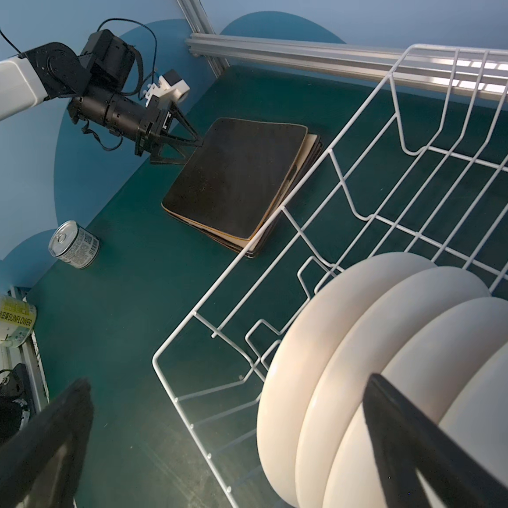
A grasp on the tin can at (74,246) requires a jaw opening of about 94 millimetres.
For the tin can at (74,246) versus the round plate at (322,324), the deeper object is the tin can.
The real-world distance between the round plate at (322,324) and the tin can at (74,246) is approximately 540 millimetres.
